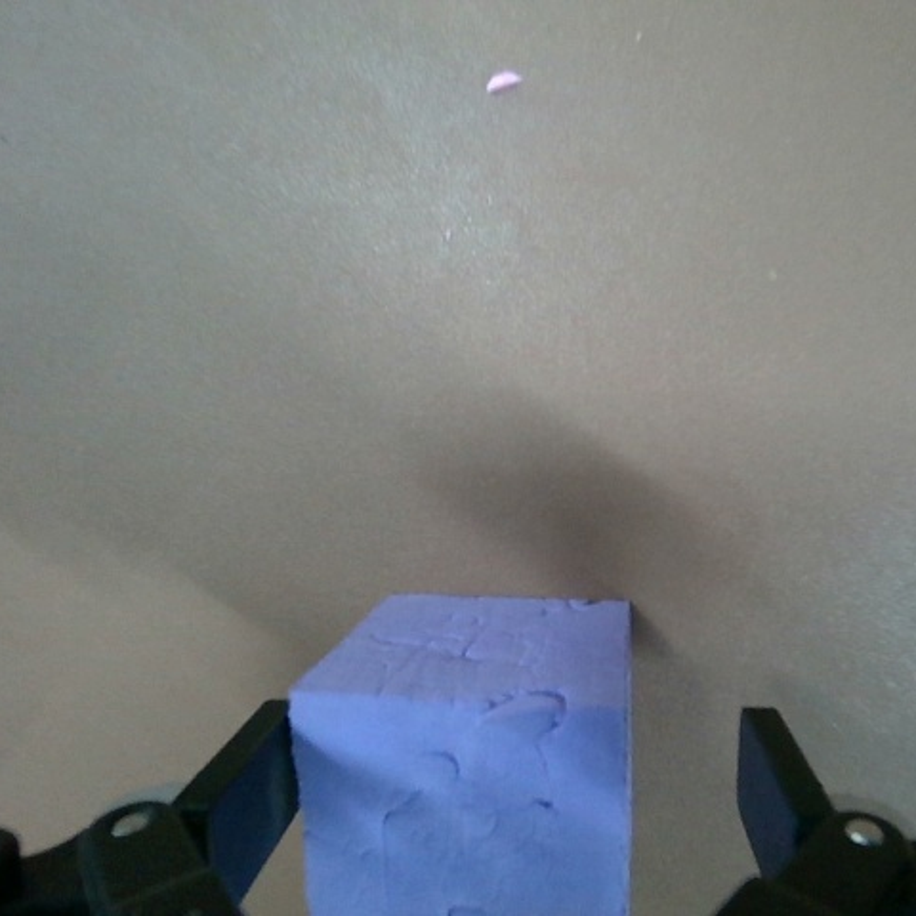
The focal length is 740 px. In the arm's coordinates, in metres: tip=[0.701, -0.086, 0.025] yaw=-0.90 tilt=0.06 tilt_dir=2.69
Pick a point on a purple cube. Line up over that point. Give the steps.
Purple cube: at (468, 754)
Where the gripper would land: (522, 745)
Offset right in the image ≈ -0.005 m
Offset up in the image ≈ 0.014 m
Image right, in the arm's axes = (cos(yaw), sin(yaw)) = (cos(-0.90), sin(-0.90)) = (0.622, -0.783)
Image up, in the arm's axes = (-sin(yaw), cos(yaw)) = (0.783, 0.622)
Move = offset right × image right + offset up × image up = -0.005 × (0.622, -0.783) + 0.014 × (0.783, 0.622) = (0.008, 0.013) m
Target = tip + move = (0.701, -0.086) + (0.008, 0.013) = (0.709, -0.073) m
Length of the move = √(0.008² + 0.013²) = 0.015 m
Lined up to begin with (within 0.02 m)? 0.015 < 0.02, so yes
